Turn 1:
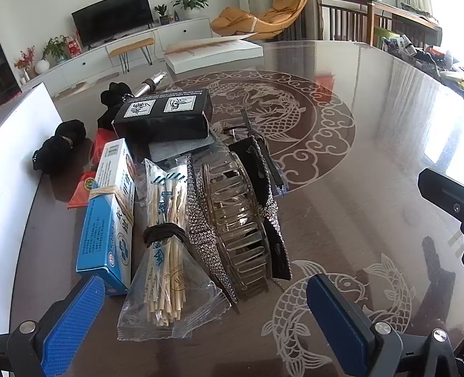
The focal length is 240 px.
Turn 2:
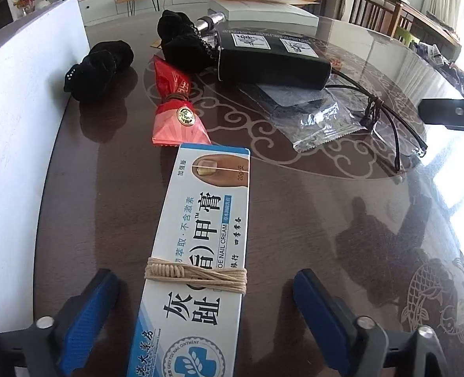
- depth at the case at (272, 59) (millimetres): 185
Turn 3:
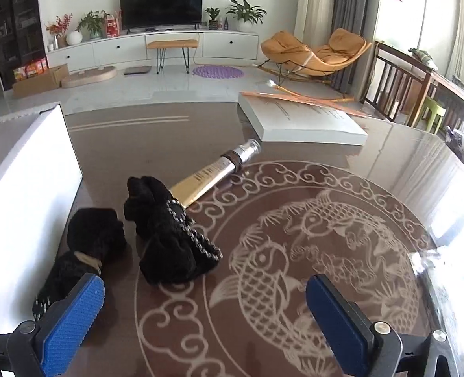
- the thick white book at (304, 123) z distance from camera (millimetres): 366
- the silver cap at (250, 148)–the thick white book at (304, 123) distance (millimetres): 129
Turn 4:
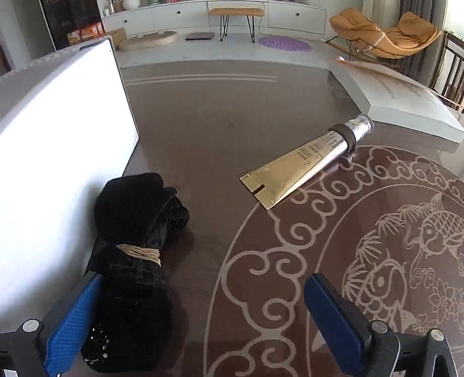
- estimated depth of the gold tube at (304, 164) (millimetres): 176
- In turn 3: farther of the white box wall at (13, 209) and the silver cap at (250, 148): silver cap
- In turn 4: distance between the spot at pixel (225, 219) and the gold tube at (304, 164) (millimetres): 72
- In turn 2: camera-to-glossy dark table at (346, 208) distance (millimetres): 150
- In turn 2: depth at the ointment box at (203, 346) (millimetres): 76
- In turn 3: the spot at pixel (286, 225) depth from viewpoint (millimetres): 241
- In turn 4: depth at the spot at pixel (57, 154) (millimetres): 103
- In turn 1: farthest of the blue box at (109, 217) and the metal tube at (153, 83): metal tube
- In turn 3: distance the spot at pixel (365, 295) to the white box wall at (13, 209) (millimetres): 304
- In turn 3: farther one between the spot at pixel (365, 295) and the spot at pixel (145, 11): spot at pixel (145, 11)
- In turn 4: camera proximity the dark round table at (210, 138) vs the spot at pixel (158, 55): dark round table at (210, 138)
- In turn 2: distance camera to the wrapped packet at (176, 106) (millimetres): 153
